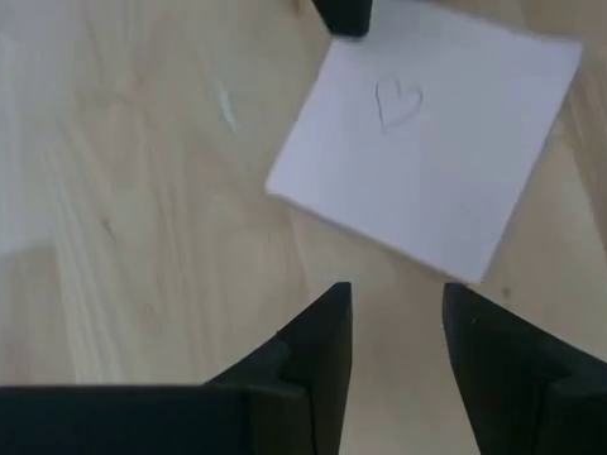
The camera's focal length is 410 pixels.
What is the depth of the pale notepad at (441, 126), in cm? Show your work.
Actual size ~ 7.7 cm
Edge pixels: (320, 72), (531, 167)
Apparent size = sqrt((531 - 320)**2 + (167 - 72)**2) = 231 px
Distance from the camera = focal length * actual size / apparent size = 410 * 7.7 / 231 = 13.7 cm
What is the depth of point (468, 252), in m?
0.128
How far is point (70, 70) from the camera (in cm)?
15.9
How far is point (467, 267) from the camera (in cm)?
12.8
